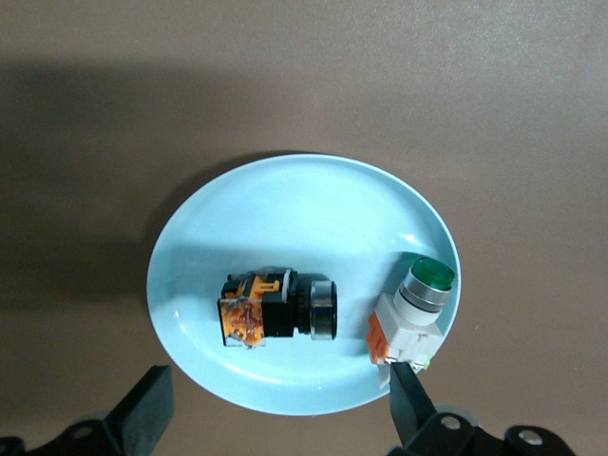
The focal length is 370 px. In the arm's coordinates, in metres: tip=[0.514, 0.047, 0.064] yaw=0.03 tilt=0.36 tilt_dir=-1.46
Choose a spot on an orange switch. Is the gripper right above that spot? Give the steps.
Orange switch: at (278, 310)
Going straight down, the gripper lands at: (285, 310)
Error right in the image ≈ -0.003 m
Error up in the image ≈ 0.001 m
Image right, in the arm's axes = (cos(yaw), sin(yaw)) = (cos(0.03), sin(0.03)) = (1.000, 0.030)
Image up, in the arm's axes = (-sin(yaw), cos(yaw)) = (-0.030, 1.000)
Move = error right × image right + error up × image up = -0.003 × (1.000, 0.030) + 0.001 × (-0.030, 1.000) = (-0.003, 0.001) m
New position = tip + move = (0.514, 0.047) + (-0.003, 0.001) = (0.511, 0.048) m
Distance to move = √((-0.003)² + 0.001²) = 0.003 m
Lined up (within 0.02 m)? 0.003 < 0.02, so yes
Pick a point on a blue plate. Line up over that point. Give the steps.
Blue plate: at (285, 210)
Going straight down, the gripper lands at: (285, 310)
Error right in the image ≈ 0.001 m
Error up in the image ≈ 0.048 m
Image right, in the arm's axes = (cos(yaw), sin(yaw)) = (cos(0.03), sin(0.03)) = (1.000, 0.030)
Image up, in the arm's axes = (-sin(yaw), cos(yaw)) = (-0.030, 1.000)
Move = error right × image right + error up × image up = 0.001 × (1.000, 0.030) + 0.048 × (-0.030, 1.000) = (0.000, 0.048) m
New position = tip + move = (0.514, 0.047) + (0.000, 0.048) = (0.514, 0.095) m
Distance to move = √(0.000² + 0.048²) = 0.048 m
Lined up already (within 0.02 m)? 0.048 ≥ 0.02, so no
